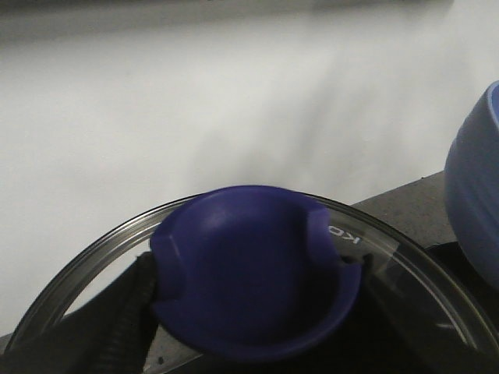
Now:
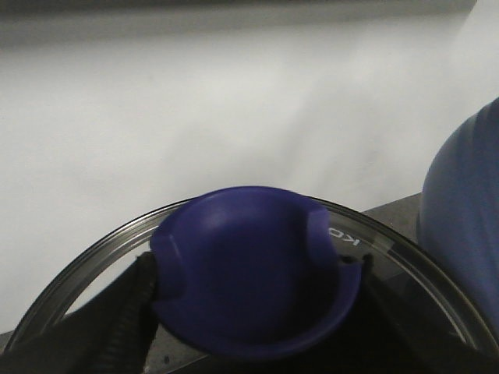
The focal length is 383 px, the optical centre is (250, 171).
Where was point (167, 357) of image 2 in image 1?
[161, 358]
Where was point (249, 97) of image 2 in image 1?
[236, 89]
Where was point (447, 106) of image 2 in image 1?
[439, 91]
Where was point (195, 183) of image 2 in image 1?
[184, 180]
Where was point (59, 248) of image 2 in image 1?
[46, 253]
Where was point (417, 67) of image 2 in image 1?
[408, 52]
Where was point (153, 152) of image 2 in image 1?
[139, 150]
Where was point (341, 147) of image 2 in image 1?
[333, 137]
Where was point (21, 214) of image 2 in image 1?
[3, 220]
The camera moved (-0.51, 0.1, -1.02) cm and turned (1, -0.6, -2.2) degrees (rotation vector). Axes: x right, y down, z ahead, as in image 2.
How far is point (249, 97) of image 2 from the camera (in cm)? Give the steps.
Same point in image 1: (236, 89)
Lens distortion: small
Corrected for the turn = (236, 89) rotated by (-1, 0.6, 2.2) degrees = (243, 96)
Parallax in x = 243 - 249 = -6 px, too small to triangulate
Estimated depth ~ 35.2 cm
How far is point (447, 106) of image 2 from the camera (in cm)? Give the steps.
Same point in image 1: (439, 91)
Lens distortion: small
Corrected for the turn = (439, 91) rotated by (-1, 0.6, 2.2) degrees = (446, 105)
Parallax in x = 446 - 447 = -1 px, too small to triangulate
Estimated depth ~ 50.0 cm
